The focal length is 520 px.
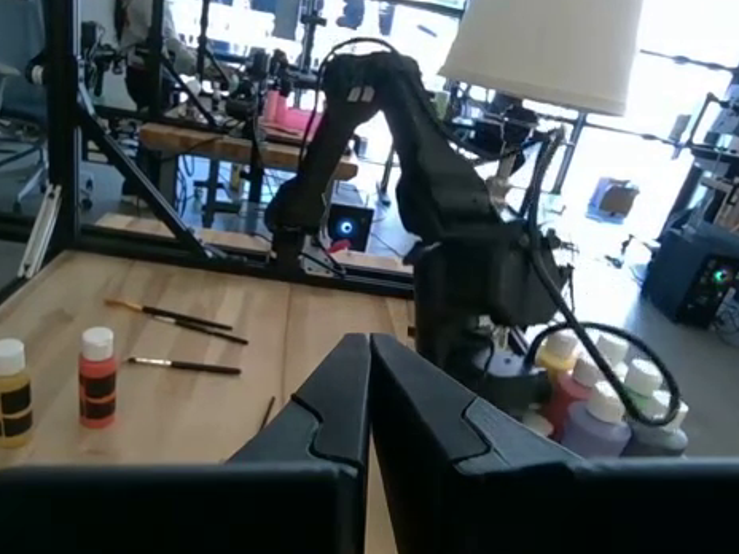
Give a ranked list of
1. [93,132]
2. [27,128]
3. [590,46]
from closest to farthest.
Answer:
[590,46], [93,132], [27,128]

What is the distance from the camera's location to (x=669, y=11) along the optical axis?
13.228 feet

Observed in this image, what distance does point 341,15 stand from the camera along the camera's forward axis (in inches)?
160.02

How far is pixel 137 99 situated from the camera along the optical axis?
68.50 inches

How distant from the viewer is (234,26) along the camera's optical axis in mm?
3071

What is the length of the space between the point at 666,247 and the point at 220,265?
3.559 metres

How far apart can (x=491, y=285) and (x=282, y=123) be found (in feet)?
5.384

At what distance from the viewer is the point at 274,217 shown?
0.826 metres

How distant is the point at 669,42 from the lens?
4.086 metres

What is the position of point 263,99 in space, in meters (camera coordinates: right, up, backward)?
(-0.392, 0.653, -1.873)

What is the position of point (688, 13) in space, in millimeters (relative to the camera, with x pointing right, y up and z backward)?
(2359, 1954, -3986)

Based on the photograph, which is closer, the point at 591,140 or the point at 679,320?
the point at 679,320

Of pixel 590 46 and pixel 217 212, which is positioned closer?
pixel 590 46

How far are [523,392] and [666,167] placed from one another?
4.761m

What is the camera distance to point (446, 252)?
0.425 meters

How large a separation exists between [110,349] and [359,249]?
2.202 meters

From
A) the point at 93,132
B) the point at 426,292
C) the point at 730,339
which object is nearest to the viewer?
the point at 426,292

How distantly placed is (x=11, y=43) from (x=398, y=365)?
11.292ft

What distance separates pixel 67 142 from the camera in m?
0.733

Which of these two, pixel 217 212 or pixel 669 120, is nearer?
pixel 217 212

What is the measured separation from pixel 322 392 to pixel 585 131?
5.113m

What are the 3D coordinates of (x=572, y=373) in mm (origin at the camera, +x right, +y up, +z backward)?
(185, -88, -490)

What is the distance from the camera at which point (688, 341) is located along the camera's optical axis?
10.428 feet
